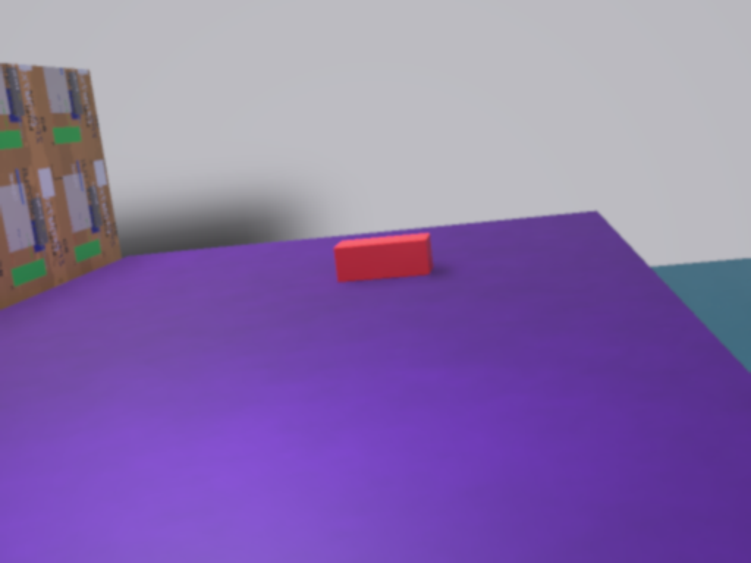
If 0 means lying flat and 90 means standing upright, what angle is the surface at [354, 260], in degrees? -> 90
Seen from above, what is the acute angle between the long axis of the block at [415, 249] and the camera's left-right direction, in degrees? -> 9
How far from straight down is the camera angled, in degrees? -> 79
